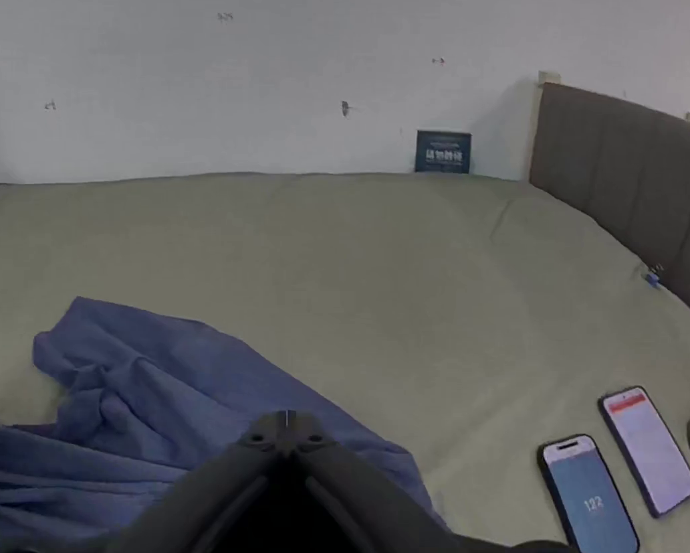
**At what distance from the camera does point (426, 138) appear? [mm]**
1089 mm

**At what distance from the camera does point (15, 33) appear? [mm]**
736 mm

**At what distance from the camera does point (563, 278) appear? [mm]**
575 mm

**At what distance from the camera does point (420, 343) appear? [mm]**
466 mm

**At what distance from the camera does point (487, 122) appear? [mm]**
1071 mm

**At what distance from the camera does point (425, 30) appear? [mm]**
919 mm

